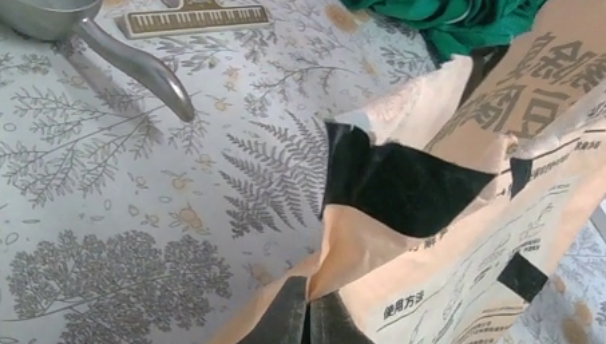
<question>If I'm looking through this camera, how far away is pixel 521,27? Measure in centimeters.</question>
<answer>~74.8 cm.</answer>
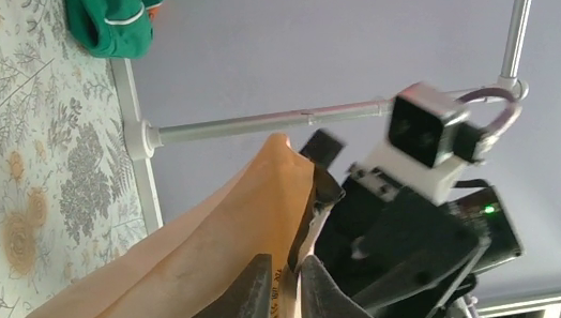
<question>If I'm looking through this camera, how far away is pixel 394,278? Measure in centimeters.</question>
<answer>~24.2 cm.</answer>
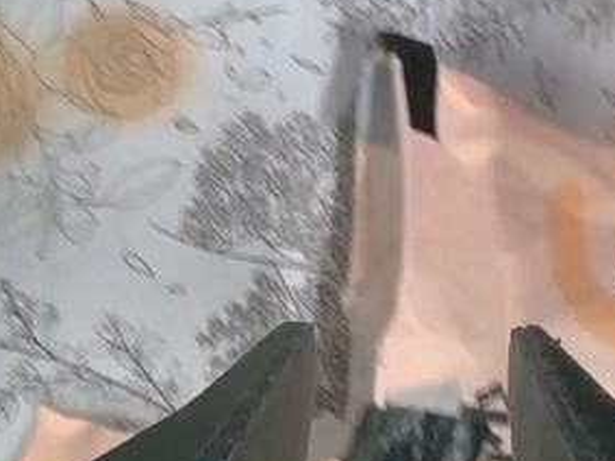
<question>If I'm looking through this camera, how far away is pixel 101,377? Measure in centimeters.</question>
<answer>~24.0 cm.</answer>
